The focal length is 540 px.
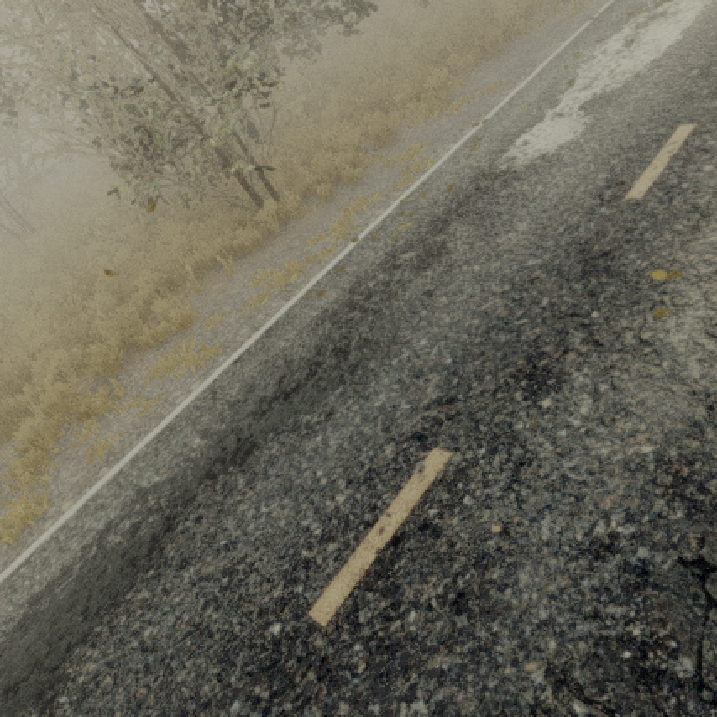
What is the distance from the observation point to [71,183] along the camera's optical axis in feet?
85.7

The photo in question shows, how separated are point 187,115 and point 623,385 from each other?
8469mm

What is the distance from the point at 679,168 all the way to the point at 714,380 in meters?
3.05

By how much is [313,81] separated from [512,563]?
1716 cm

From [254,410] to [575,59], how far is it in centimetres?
846

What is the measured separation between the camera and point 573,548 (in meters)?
3.03

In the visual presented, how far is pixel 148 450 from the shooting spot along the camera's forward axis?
5.97 metres

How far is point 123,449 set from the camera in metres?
6.54

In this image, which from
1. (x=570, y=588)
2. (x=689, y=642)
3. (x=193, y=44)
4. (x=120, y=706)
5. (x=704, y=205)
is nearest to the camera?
(x=689, y=642)

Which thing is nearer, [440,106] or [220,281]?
[220,281]

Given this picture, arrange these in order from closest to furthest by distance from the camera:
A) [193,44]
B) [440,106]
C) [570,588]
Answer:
[570,588]
[193,44]
[440,106]

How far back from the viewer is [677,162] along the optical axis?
5.67m

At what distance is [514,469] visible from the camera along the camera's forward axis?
362cm

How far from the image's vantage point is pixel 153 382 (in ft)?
25.0

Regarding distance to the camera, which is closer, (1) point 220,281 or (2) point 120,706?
(2) point 120,706

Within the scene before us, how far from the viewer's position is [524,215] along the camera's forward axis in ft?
20.3

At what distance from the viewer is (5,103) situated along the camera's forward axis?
522 inches

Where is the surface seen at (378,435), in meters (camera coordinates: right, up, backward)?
(0.17, -0.66, -4.44)

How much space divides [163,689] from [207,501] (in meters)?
1.61

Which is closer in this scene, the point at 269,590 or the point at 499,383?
the point at 269,590

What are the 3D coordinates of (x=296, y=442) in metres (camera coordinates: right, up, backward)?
(-0.56, -0.78, -4.84)

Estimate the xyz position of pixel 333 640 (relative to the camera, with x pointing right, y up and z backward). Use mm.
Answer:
(-155, -1759, -3203)

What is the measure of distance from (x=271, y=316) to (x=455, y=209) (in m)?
2.84
